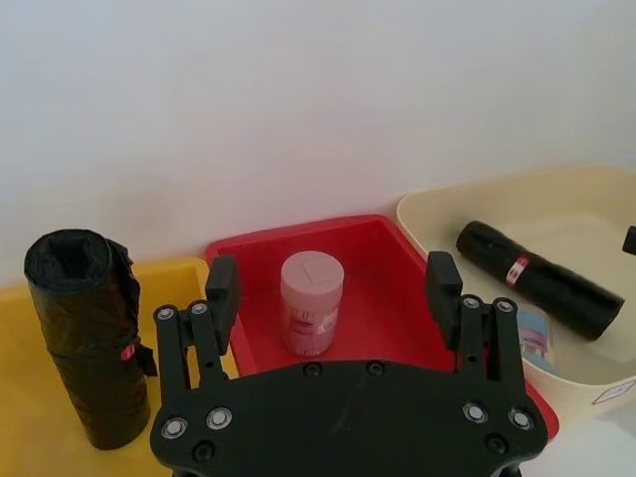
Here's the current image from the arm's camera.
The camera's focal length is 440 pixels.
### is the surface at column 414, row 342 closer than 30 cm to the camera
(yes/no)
No.

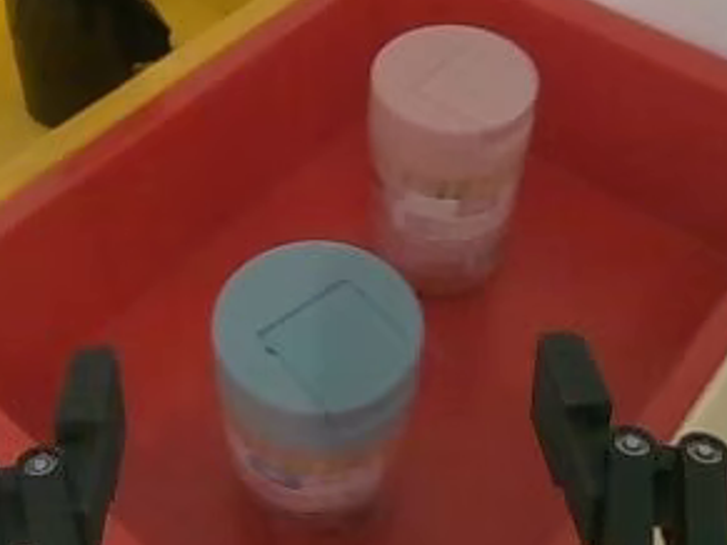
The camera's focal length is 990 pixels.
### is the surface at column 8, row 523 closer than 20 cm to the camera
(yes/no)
Yes.

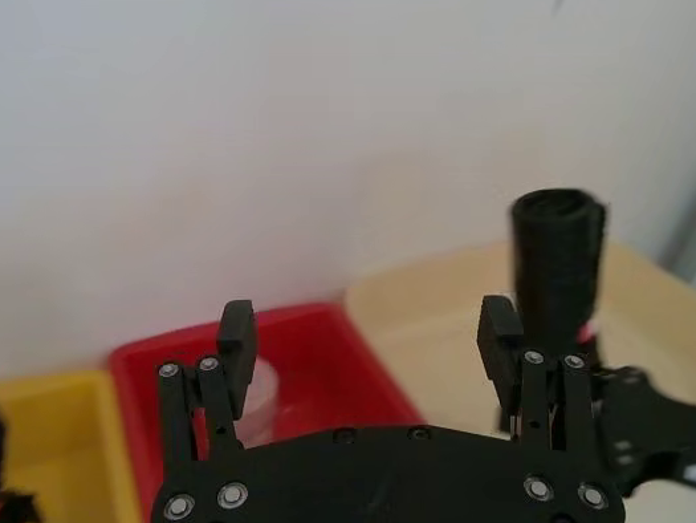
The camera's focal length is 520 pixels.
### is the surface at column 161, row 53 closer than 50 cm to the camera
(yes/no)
Yes.

